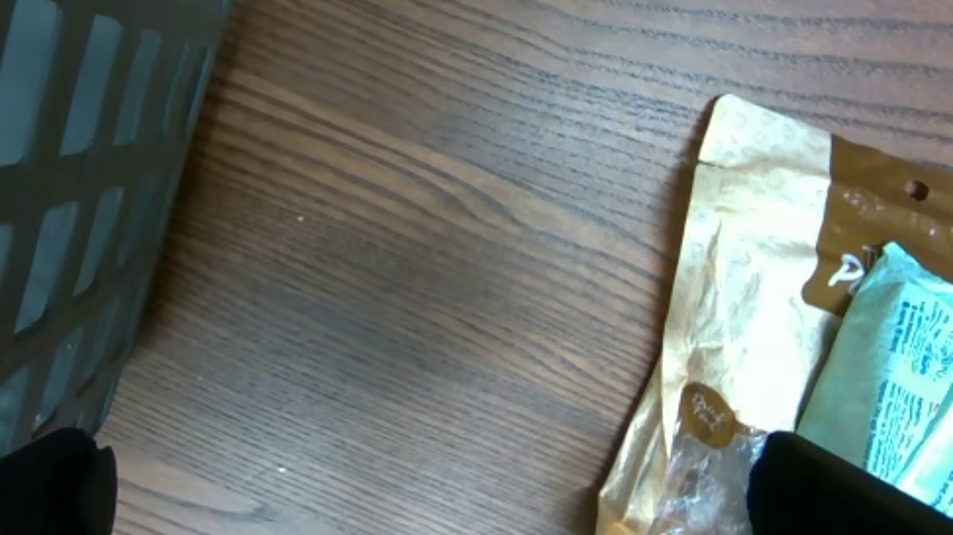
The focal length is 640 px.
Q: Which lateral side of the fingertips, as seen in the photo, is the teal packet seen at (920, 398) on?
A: Right.
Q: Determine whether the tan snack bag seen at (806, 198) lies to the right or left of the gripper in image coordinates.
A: Right.
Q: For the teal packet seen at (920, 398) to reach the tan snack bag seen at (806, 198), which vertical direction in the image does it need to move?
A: Up.
